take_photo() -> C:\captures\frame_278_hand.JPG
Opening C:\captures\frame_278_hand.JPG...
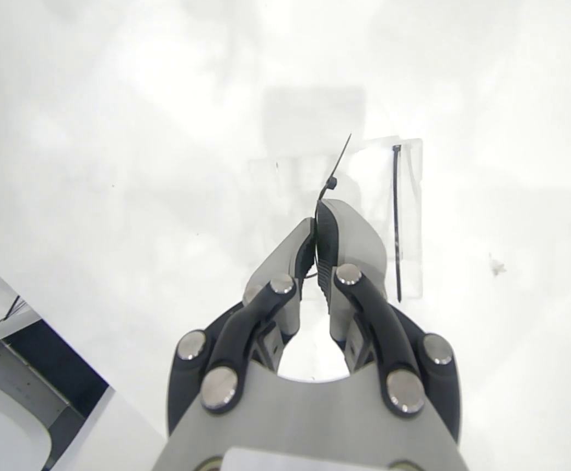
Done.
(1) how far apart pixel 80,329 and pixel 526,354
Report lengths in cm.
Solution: Approx. 42.0 centimetres.
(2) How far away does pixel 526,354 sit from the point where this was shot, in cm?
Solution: Approx. 17.7 centimetres.
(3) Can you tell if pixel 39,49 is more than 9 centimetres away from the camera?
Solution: Yes.
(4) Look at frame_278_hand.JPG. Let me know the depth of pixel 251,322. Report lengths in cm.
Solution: Approx. 7.8 centimetres.
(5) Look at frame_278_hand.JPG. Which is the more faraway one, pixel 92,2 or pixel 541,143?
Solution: Pixel 92,2.
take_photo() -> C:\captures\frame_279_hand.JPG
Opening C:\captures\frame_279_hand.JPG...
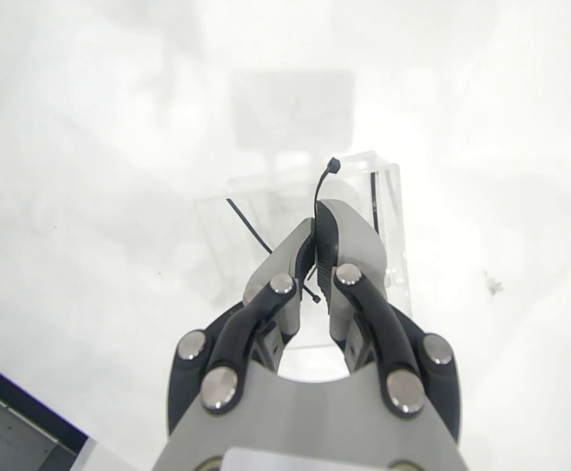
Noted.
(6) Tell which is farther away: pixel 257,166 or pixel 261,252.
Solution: Pixel 261,252.
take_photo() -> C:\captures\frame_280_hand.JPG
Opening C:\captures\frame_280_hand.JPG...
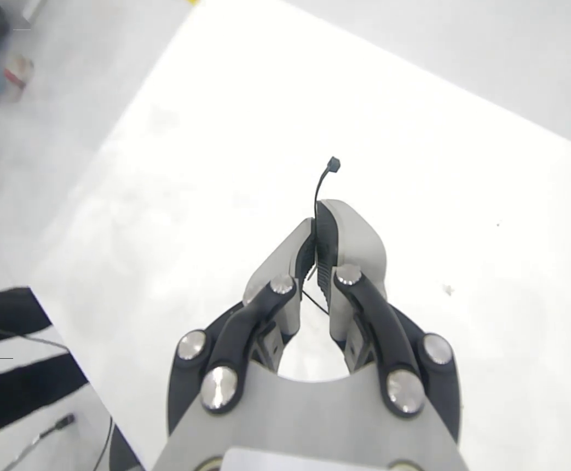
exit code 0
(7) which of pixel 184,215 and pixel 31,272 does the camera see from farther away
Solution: Pixel 31,272.
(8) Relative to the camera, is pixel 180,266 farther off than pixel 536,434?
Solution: Yes.
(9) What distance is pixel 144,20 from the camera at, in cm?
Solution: Approx. 142.9 centimetres.
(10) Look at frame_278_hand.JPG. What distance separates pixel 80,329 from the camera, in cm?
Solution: Approx. 29.8 centimetres.
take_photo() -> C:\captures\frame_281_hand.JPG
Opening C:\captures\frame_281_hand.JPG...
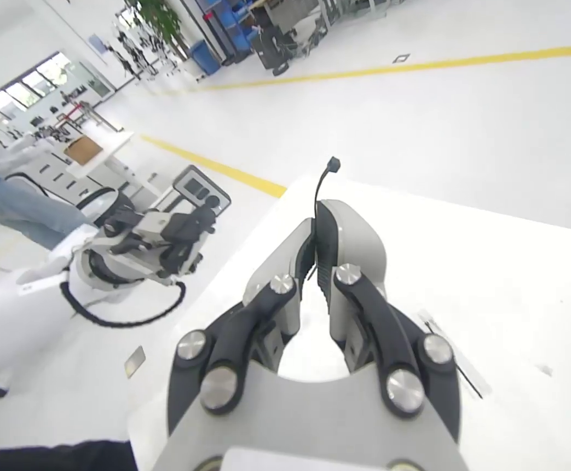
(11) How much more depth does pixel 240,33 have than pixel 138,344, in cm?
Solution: Approx. 238.3 centimetres.
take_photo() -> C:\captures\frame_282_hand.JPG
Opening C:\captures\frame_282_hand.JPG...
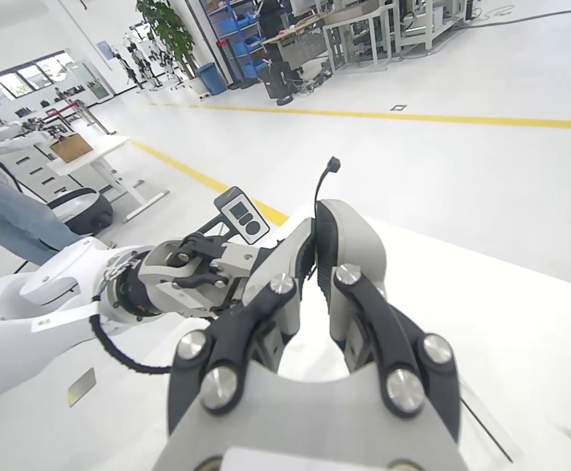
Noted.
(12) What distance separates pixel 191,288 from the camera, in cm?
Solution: Approx. 20.2 centimetres.
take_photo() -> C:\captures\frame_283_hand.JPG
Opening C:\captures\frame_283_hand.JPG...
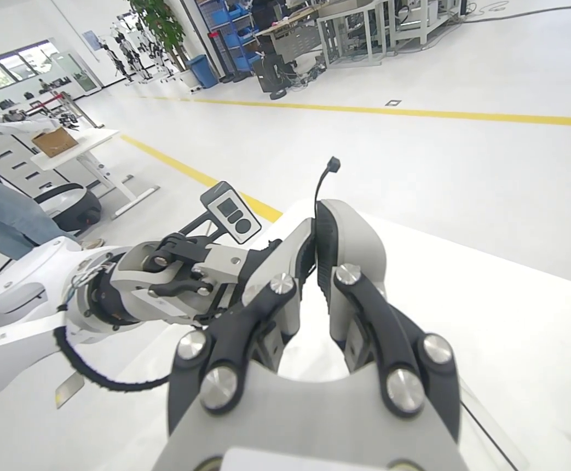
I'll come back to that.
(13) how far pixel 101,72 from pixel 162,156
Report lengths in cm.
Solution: Approx. 416.6 centimetres.
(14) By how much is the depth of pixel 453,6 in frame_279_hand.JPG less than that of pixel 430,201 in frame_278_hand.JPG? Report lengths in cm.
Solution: 5.9 centimetres.
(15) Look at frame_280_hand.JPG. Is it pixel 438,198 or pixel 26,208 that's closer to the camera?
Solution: Pixel 438,198.
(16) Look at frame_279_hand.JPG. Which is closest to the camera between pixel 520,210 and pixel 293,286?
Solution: Pixel 293,286.
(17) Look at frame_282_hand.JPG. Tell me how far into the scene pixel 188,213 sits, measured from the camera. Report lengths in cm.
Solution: Approx. 223.9 centimetres.
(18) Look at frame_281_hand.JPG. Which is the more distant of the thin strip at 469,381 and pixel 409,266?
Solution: Pixel 409,266.
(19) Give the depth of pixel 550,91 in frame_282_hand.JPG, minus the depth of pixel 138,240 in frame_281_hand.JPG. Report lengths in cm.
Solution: 127.8 centimetres.
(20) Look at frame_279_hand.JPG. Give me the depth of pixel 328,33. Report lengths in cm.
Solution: Approx. 11.0 centimetres.
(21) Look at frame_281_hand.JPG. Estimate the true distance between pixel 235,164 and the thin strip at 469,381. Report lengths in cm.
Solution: Approx. 236.1 centimetres.
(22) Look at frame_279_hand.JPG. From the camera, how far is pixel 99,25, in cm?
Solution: Approx. 13.1 centimetres.
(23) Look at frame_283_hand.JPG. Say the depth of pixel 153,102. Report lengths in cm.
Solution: Approx. 536.2 centimetres.
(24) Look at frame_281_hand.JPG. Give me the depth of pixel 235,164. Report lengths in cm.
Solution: Approx. 236.0 centimetres.
